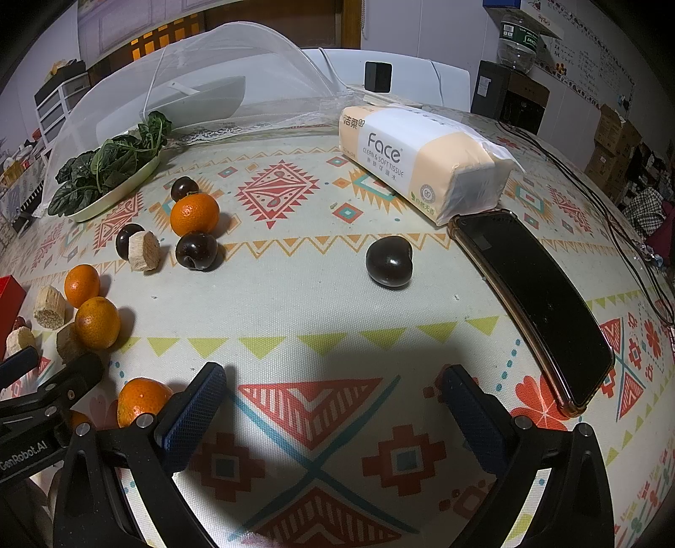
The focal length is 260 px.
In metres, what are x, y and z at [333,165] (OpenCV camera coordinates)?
(0.000, -0.125, 0.236)

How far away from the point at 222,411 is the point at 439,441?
101mm

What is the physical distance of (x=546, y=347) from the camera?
10.8 centimetres

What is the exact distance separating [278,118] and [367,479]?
366 mm

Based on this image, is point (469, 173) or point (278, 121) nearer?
point (469, 173)

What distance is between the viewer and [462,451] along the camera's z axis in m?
0.092

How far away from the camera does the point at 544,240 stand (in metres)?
0.181

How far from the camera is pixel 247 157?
0.834ft

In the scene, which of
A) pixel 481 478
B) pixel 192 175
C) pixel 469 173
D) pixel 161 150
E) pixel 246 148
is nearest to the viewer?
pixel 481 478

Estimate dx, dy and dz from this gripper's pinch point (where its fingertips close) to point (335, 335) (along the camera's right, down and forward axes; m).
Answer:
(0.000, -0.014, 0.000)

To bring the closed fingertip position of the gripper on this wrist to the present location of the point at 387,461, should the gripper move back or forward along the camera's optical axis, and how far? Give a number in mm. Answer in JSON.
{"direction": "back", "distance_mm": 37}

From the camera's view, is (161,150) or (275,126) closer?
(275,126)

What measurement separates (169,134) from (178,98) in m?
0.171

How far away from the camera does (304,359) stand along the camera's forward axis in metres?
0.122

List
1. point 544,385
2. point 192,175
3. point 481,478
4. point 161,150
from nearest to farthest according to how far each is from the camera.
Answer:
1. point 481,478
2. point 544,385
3. point 192,175
4. point 161,150

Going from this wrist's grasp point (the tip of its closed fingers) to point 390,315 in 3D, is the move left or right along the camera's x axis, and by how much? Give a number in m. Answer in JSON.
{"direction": "right", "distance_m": 0.029}

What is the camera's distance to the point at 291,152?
257 mm

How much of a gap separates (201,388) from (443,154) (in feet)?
0.607

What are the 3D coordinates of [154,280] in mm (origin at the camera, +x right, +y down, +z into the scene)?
(-127, -8, 151)

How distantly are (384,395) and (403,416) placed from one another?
1.4cm

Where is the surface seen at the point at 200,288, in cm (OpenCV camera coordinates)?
(-8.3, -0.1, 14.7)

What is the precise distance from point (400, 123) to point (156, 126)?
0.988 feet

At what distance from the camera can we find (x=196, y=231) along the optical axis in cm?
14.7

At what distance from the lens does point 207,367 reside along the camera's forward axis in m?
0.099

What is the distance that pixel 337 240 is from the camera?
6.70 inches

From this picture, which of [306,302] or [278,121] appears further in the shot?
[278,121]

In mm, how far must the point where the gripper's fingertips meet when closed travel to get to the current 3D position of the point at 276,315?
40
